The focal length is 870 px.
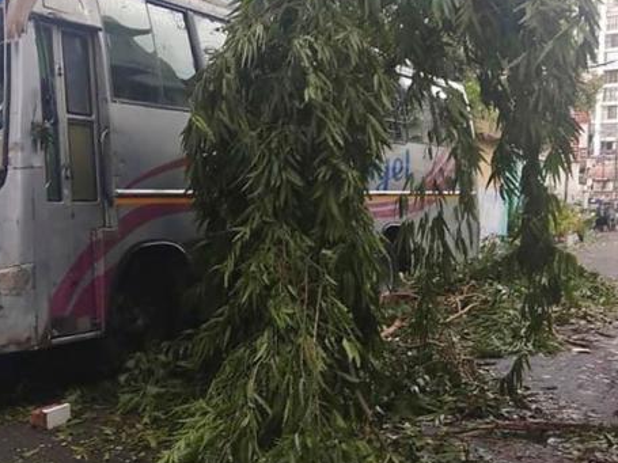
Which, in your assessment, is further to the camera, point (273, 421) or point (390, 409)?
point (390, 409)

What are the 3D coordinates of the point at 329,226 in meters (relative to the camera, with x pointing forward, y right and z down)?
(4.55, 0.11, -0.03)

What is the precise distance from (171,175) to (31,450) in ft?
7.64

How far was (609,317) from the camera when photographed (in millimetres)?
11126

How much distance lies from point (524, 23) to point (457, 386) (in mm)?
2872

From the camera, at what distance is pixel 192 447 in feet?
13.8

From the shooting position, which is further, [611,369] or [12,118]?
[611,369]

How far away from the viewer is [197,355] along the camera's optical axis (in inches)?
201

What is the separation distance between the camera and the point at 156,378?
5926 mm

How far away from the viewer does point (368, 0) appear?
181 inches

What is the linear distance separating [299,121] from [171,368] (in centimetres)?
226

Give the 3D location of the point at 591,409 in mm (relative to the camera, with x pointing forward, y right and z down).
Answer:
(6257, 1997, 1259)

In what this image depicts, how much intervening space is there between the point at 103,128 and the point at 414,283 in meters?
2.35

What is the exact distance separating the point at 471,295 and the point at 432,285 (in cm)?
498

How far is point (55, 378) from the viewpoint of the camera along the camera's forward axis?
21.4ft

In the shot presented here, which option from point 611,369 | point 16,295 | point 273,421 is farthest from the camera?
point 611,369

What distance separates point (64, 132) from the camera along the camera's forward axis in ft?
18.3

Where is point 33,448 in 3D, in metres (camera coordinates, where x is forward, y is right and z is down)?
(5.00, -1.60, 1.26)

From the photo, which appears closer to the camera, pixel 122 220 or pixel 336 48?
pixel 336 48

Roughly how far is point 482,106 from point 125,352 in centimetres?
322

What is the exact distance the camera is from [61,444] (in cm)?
509

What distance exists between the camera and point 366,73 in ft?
15.4

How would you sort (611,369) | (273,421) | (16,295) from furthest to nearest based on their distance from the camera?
(611,369) > (16,295) > (273,421)
